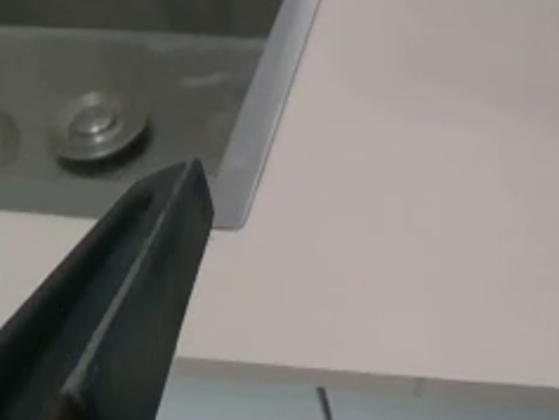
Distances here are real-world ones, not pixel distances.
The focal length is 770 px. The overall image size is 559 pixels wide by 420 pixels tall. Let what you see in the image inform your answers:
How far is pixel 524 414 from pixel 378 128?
170 millimetres

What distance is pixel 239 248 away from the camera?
1.263 feet

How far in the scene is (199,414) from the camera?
0.42 meters

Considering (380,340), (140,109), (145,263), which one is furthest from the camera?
(140,109)

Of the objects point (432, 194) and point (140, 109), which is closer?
point (432, 194)

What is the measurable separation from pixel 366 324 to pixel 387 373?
0.03 metres

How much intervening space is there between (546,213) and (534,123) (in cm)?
6.5

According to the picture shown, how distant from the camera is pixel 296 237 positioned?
0.38 meters

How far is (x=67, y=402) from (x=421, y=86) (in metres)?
0.38

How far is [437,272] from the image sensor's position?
358 mm

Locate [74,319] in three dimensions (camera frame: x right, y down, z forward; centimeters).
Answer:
(-2.4, 1.3, 9.9)

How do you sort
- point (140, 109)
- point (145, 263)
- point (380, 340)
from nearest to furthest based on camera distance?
1. point (145, 263)
2. point (380, 340)
3. point (140, 109)

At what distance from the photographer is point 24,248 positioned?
407 mm

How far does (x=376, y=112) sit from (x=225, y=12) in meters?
0.36

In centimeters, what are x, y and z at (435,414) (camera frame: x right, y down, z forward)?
(7.5, 10.0, 36.9)

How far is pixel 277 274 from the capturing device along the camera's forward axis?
0.37 metres

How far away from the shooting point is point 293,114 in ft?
1.44

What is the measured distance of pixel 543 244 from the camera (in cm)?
35.8

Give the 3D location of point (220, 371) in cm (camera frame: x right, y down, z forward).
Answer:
(-2.5, 7.1, 35.3)

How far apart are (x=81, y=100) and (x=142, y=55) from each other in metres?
0.08

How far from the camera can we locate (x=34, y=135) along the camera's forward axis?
0.74 m

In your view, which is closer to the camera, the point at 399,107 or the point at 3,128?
the point at 399,107

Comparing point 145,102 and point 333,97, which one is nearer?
point 333,97
